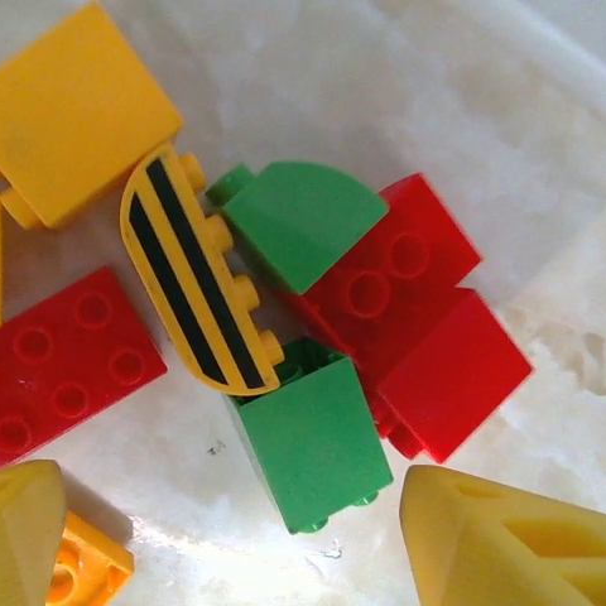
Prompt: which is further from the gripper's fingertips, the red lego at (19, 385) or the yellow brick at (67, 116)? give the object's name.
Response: The yellow brick

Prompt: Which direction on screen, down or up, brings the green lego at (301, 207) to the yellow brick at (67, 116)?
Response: Up

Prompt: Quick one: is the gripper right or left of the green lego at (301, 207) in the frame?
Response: Left

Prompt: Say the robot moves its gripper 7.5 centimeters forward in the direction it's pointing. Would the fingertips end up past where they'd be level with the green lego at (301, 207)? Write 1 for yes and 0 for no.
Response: 1

